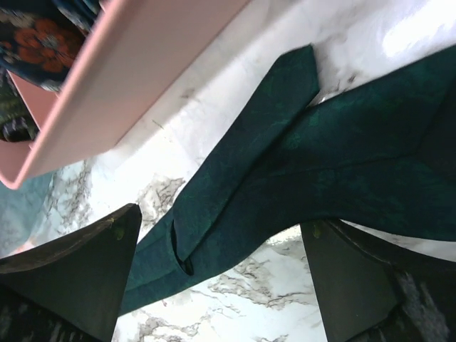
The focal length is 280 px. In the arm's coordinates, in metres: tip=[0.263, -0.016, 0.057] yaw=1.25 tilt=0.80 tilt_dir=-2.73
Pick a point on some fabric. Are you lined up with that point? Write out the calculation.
Fabric: pixel (40, 42)
Spot straight below the gripper: (250, 190)
Error right in the picture ≈ -0.083 m
Error up in the picture ≈ 0.085 m
Picture right, in the arm's axes = (cos(yaw), sin(yaw)) = (cos(1.25), sin(1.25)) = (0.315, 0.949)
Picture up, in the arm's axes = (-sin(yaw), cos(yaw)) = (-0.949, 0.315)
Move = error right × picture right + error up × picture up = -0.083 × (0.315, 0.949) + 0.085 × (-0.949, 0.315) = (-0.107, -0.052) m
New position = tip + move = (0.263, -0.016) + (-0.107, -0.052) = (0.156, -0.068) m
Length of the move = √((-0.107)² + (-0.052)²) = 0.119 m
Lined up (within 0.02 m)? 0.119 ≥ 0.02, so no
